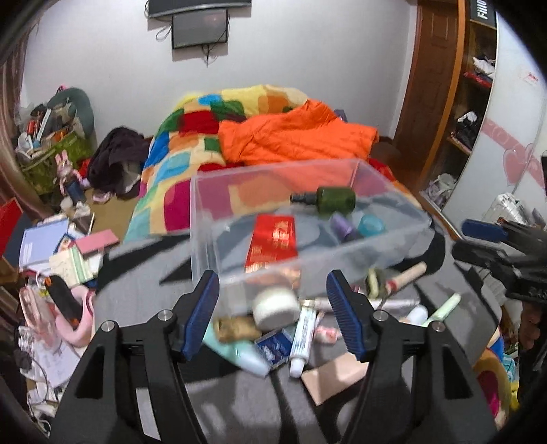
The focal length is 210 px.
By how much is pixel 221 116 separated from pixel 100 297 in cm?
74.2

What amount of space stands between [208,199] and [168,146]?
0.525m

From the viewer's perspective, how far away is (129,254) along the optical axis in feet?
0.765

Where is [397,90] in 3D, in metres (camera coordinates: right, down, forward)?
(1.405, -1.480, 1.740)

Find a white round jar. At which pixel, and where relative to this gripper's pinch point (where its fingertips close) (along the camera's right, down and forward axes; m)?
(277, 307), offset (0.003, 0.033, 0.025)

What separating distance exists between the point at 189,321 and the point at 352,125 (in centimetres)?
70.5

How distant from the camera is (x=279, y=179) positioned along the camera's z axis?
28.7 cm

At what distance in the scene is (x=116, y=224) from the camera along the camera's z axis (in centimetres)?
62.2

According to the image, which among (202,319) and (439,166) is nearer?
(202,319)

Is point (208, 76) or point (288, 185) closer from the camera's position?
point (288, 185)

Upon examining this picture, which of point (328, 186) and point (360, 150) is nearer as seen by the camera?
point (328, 186)

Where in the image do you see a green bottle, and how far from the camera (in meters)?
[330,200], 0.294 meters

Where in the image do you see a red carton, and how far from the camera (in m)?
[272,244], 0.247 m

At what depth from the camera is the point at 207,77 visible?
1.269 meters

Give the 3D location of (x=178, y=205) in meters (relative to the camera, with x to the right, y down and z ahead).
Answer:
(-0.205, -0.032, 0.417)

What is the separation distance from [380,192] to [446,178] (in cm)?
156.4

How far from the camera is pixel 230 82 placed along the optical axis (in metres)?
1.367

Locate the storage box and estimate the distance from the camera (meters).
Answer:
(307, 218), 0.308 meters

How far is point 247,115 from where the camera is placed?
0.790 meters

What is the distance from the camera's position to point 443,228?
296 mm

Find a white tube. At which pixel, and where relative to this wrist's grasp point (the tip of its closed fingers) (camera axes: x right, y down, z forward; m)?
(302,336), offset (0.024, 0.062, 0.024)

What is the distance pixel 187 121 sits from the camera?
0.682 metres
